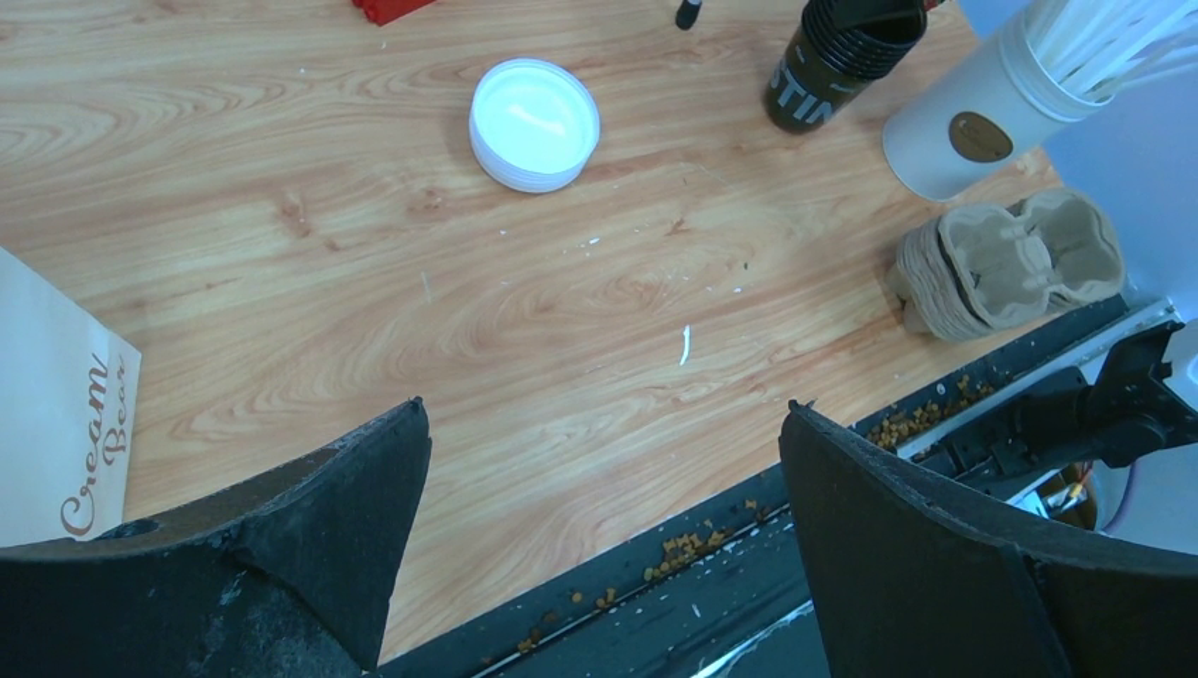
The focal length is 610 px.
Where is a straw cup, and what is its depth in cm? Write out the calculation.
Position in the image: (976, 119)
Edges: (950, 74), (1017, 156)
Size in pixels = √((1017 − 950)² + (156 − 74)²) = 106 px
Real size ≈ 9.3 cm
Depth = focal length × real size / size in pixels = 610 × 9.3 / 106 = 53.5 cm
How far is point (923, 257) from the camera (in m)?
0.497
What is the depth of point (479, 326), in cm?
42.4
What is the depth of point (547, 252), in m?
0.458
